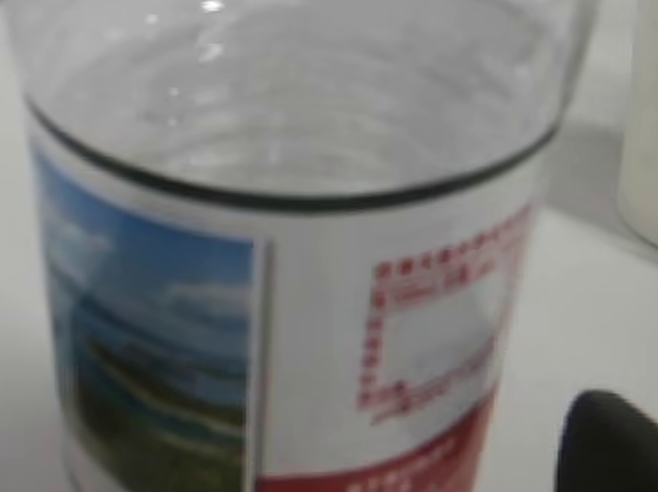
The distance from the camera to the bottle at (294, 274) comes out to 8.4 cm.
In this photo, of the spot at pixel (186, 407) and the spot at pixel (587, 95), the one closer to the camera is the spot at pixel (186, 407).
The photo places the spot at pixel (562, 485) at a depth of 12.4 cm.
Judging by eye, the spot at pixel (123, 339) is 9.3 cm from the camera.
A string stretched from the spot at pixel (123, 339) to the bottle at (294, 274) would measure 2.2 cm.
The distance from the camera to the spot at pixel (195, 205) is 8.2 cm.
